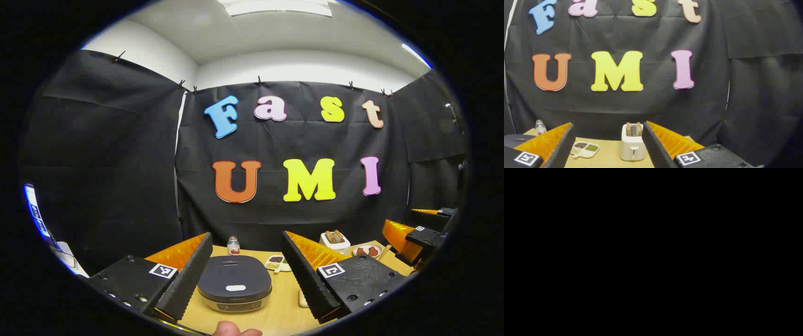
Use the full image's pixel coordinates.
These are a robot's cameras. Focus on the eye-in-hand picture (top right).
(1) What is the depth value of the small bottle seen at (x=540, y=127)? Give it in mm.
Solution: 502
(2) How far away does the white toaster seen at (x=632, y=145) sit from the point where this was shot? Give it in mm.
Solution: 577
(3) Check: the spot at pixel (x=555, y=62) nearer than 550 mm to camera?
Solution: no
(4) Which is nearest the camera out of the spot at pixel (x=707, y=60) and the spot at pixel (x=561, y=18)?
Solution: spot at pixel (x=561, y=18)
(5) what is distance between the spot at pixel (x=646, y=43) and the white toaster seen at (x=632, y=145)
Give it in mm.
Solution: 762
